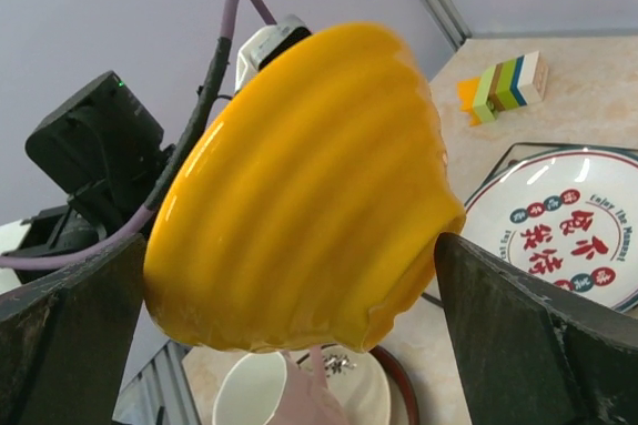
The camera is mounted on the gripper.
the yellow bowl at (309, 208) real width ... 0.10 meters.
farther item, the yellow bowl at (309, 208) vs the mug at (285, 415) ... The mug.
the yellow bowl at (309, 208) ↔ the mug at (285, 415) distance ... 0.30 meters.
